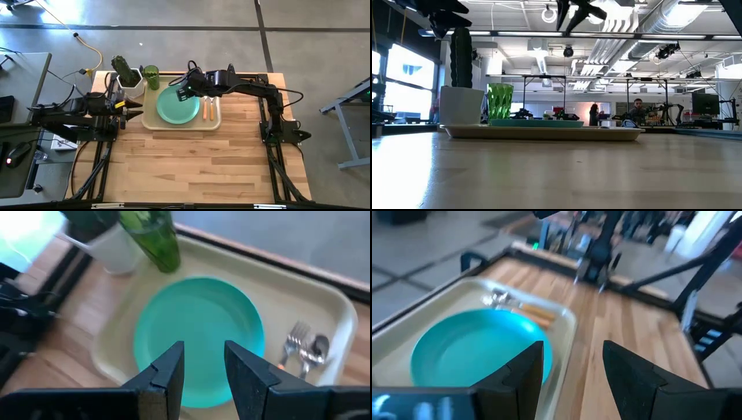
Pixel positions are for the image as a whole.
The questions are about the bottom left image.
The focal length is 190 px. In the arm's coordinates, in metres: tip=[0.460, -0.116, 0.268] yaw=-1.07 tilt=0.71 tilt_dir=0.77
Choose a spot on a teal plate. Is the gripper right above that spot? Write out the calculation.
Teal plate: at (199, 329)
Spot straight below the gripper: (224, 369)
Gap right in the picture ≈ -0.047 m
Gap up in the picture ≈ 0.081 m
Picture right, in the arm's axes = (cos(yaw), sin(yaw)) = (cos(-1.07), sin(-1.07)) = (0.480, -0.877)
Picture up, in the arm's axes = (-sin(yaw), cos(yaw)) = (0.877, 0.480)
Move = gap right · picture right + gap up · picture up = -0.047 · (0.480, -0.877) + 0.081 · (0.877, 0.480) = (0.048, 0.080) m
Goal = tip + move = (0.460, -0.116) + (0.048, 0.080) = (0.508, -0.036) m
Distance to move = √(0.048² + 0.080²) = 0.093 m
Lined up (within 0.02 m)? 0.093 ≥ 0.02, so no
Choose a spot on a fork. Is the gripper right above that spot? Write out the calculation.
Fork: at (292, 342)
Spot straight below the gripper: (224, 369)
Gap right in the picture ≈ 0.130 m
Gap up in the picture ≈ 0.051 m
Picture right, in the arm's axes = (cos(yaw), sin(yaw)) = (cos(-1.07), sin(-1.07)) = (0.480, -0.877)
Picture up, in the arm's axes = (-sin(yaw), cos(yaw)) = (0.877, 0.480)
Move = gap right · picture right + gap up · picture up = 0.130 · (0.480, -0.877) + 0.051 · (0.877, 0.480) = (0.107, -0.090) m
Goal = tip + move = (0.460, -0.116) + (0.107, -0.090) = (0.567, -0.206) m
Distance to move = √(0.107² + (-0.090)²) = 0.140 m
Lined up (within 0.02 m)? 0.140 ≥ 0.02, so no
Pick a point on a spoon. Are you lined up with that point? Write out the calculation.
Spoon: at (316, 349)
Spot straight below the gripper: (224, 369)
Gap right in the picture ≈ 0.161 m
Gap up in the picture ≈ 0.032 m
Picture right, in the arm's axes = (cos(yaw), sin(yaw)) = (cos(-1.07), sin(-1.07)) = (0.480, -0.877)
Picture up, in the arm's axes = (-sin(yaw), cos(yaw)) = (0.877, 0.480)
Move = gap right · picture right + gap up · picture up = 0.161 · (0.480, -0.877) + 0.032 · (0.877, 0.480) = (0.105, -0.126) m
Goal = tip + move = (0.460, -0.116) + (0.105, -0.126) = (0.565, -0.242) m
Distance to move = √(0.105² + (-0.126)²) = 0.164 m
Lined up (within 0.02 m)? 0.164 ≥ 0.02, so no
